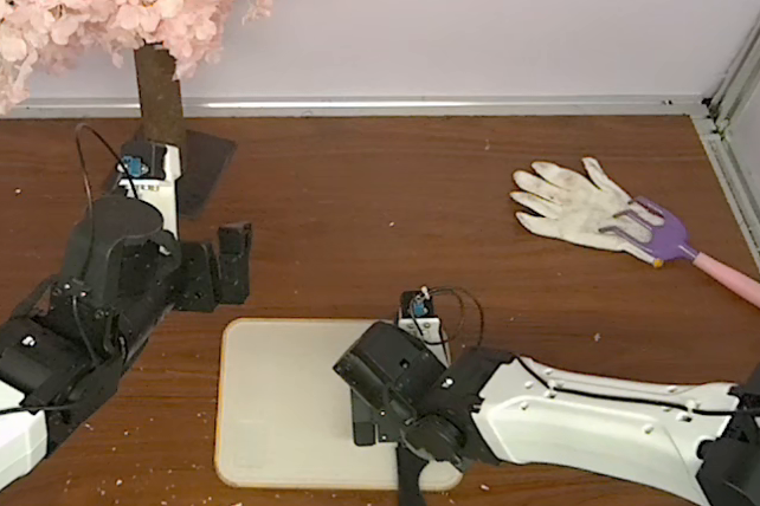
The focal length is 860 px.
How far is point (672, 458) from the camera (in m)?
0.500
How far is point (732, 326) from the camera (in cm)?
101.2
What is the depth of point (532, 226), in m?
1.100
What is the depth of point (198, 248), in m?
0.695
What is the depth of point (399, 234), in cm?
110.3
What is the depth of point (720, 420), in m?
0.492
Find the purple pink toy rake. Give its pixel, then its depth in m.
(669, 244), 1.065 m
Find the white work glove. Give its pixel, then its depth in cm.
(555, 200), 112.3 cm
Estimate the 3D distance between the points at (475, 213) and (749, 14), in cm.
46.6
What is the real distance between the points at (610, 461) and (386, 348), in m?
0.206
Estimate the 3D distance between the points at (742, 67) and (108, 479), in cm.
99.5
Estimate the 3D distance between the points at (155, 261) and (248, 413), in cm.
38.2
